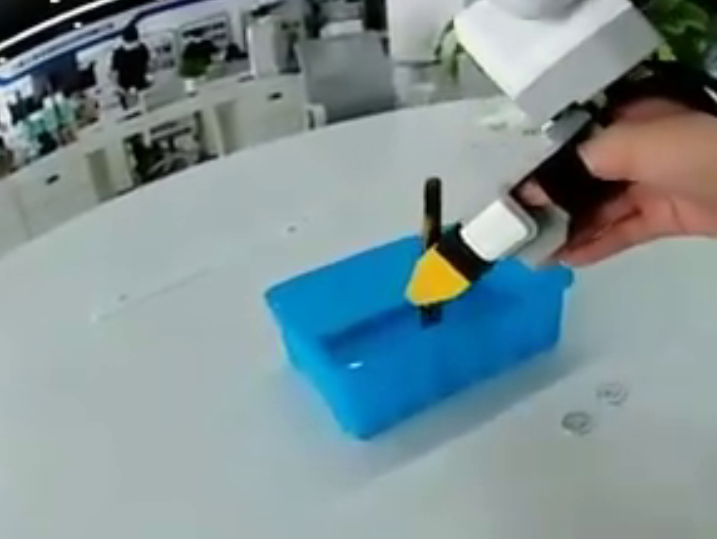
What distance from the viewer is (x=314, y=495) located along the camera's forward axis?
0.26 m

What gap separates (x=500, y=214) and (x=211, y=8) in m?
6.07

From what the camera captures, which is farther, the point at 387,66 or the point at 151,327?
the point at 387,66

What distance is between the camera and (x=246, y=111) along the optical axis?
254.5cm

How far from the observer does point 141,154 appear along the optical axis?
4.29 meters

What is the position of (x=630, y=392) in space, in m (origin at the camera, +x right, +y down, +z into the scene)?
(0.162, 0.069, 0.281)

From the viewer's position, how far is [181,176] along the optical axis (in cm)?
97.7

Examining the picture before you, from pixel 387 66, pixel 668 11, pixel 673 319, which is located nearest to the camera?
pixel 673 319

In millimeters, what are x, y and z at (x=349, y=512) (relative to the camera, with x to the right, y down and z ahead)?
(-7, 119, 243)

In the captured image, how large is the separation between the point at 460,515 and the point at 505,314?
0.400 feet

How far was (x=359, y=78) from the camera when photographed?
247.8cm

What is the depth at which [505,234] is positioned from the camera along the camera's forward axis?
223mm

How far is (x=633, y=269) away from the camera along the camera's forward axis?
1.355ft

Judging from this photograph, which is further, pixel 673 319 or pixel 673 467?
pixel 673 319

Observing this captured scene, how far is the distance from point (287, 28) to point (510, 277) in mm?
3053

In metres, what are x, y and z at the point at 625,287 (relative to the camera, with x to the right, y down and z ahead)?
(0.212, 0.007, 0.388)

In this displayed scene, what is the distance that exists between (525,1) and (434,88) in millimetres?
2650

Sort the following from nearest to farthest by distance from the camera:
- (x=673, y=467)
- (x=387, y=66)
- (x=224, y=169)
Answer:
1. (x=673, y=467)
2. (x=224, y=169)
3. (x=387, y=66)

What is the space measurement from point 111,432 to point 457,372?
0.25 meters

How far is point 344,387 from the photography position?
26.6 centimetres

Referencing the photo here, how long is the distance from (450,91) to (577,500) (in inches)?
103.70

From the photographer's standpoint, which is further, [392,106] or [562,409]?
[392,106]

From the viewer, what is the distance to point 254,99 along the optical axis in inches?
99.19
